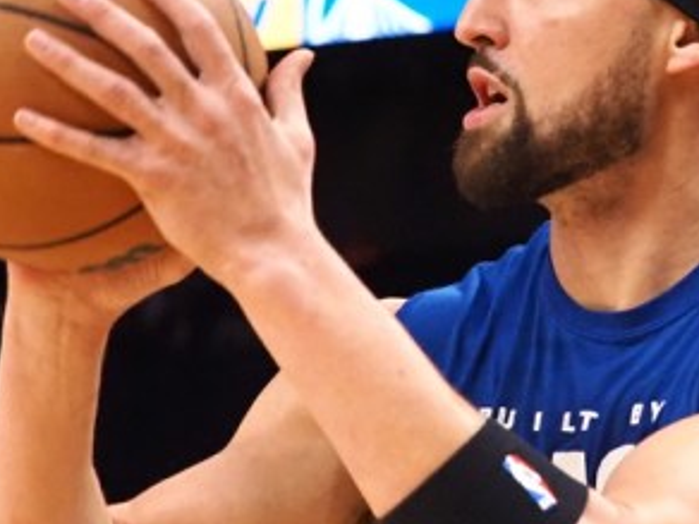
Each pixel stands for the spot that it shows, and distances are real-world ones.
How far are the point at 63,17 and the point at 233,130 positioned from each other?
20cm

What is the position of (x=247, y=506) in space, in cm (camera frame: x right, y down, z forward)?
(-11, 27, 290)

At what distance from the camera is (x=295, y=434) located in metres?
2.94

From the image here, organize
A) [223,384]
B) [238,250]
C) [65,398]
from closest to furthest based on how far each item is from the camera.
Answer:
[238,250]
[65,398]
[223,384]

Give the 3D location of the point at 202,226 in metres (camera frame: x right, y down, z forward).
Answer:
(-0.12, -0.03, 2.19)

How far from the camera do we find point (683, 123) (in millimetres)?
2777

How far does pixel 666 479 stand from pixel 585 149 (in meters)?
0.49

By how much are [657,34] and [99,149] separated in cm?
76

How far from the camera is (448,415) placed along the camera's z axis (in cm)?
223

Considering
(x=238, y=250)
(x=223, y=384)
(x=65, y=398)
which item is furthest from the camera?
(x=223, y=384)

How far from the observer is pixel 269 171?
2209 millimetres

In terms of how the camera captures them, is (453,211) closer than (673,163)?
No

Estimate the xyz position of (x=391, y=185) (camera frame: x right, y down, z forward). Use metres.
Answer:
(0.40, -0.73, 25.23)

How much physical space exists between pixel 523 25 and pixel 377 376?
0.61m

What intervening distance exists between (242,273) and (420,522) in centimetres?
26

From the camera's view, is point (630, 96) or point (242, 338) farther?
point (242, 338)

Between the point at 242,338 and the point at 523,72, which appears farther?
the point at 242,338

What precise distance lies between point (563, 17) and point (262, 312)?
0.63 metres

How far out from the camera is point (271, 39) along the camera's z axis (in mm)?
20233

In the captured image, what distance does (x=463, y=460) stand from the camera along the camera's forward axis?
7.29ft

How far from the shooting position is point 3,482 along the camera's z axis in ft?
8.72

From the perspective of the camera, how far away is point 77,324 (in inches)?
102

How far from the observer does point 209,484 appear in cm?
291
